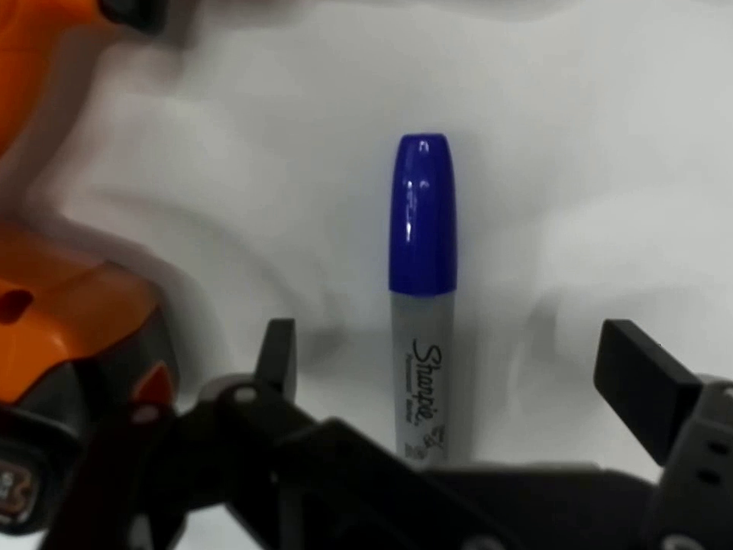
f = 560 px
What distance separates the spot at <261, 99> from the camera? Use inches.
6.8 inches

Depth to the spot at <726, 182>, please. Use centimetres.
18.0 centimetres

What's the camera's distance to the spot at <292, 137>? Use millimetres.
175 millimetres

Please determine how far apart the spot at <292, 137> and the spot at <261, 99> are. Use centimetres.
1.5 centimetres

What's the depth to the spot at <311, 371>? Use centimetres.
19.7 centimetres

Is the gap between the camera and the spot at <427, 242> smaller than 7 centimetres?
no

